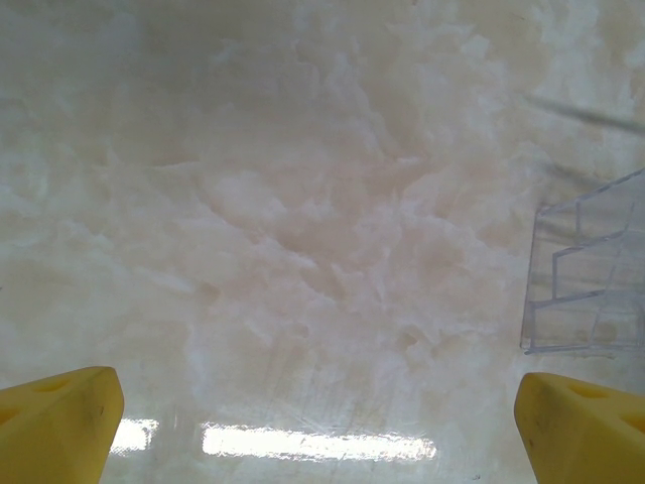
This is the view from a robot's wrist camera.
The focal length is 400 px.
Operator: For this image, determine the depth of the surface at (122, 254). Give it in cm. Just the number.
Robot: 19.8
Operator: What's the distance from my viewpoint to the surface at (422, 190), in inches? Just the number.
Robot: 9.4
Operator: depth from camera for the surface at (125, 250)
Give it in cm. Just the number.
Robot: 19.8
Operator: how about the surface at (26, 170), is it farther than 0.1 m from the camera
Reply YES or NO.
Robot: YES.
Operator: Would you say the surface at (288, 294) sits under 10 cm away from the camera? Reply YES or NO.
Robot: NO.
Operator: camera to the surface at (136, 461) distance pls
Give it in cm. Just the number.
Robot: 20.4
